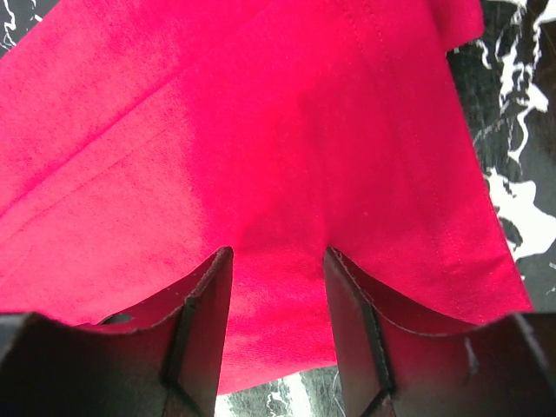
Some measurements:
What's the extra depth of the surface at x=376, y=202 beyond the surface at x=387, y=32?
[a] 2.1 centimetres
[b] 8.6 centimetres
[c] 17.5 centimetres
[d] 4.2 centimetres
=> a
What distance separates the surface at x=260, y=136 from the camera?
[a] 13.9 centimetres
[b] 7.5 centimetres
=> a
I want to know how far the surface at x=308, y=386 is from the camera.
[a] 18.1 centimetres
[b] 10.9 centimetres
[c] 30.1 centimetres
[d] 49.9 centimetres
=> a
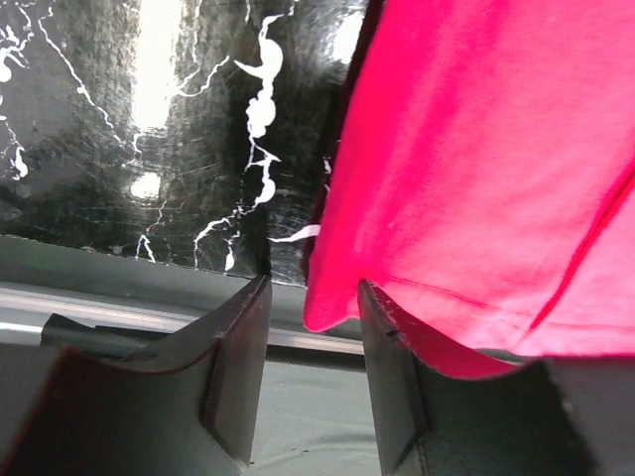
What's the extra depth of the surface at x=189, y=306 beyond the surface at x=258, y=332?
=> 2.7 centimetres
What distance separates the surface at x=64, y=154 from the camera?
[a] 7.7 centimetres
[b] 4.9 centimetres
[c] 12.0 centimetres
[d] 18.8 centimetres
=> c
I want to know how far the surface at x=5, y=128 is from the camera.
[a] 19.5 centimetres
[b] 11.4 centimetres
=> b
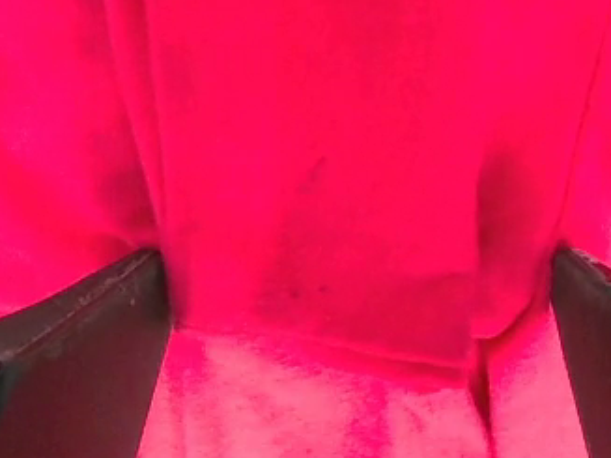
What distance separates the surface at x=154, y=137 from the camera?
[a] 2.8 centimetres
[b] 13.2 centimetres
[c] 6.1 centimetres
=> b
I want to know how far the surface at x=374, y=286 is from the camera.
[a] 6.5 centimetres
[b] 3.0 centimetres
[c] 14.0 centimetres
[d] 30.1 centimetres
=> c
